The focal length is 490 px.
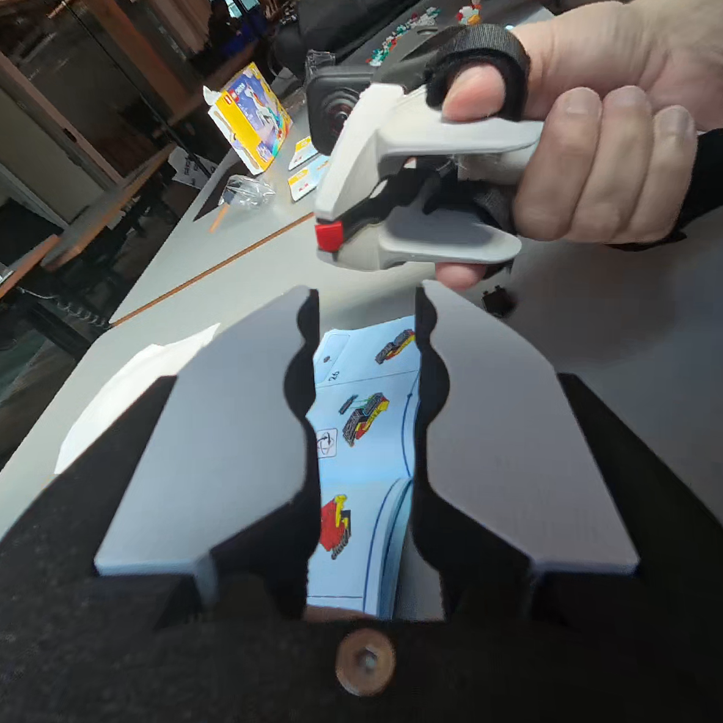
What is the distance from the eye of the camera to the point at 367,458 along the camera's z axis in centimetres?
27.0

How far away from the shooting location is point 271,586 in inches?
3.02

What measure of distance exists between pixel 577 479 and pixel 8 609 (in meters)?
0.075

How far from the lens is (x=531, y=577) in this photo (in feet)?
0.210

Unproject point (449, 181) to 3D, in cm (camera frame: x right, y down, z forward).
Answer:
(3.8, -7.7, 20.1)

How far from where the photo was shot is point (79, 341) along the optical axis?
7.885ft

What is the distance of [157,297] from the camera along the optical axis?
721 millimetres

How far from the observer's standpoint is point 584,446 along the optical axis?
0.079 m

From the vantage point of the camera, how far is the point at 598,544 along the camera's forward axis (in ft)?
0.216

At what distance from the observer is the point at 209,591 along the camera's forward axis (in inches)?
2.61

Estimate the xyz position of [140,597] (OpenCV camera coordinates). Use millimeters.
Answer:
(-26, 27, 61)

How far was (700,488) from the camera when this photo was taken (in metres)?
0.181

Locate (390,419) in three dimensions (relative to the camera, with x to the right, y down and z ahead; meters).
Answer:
(0.017, 0.030, 0.269)
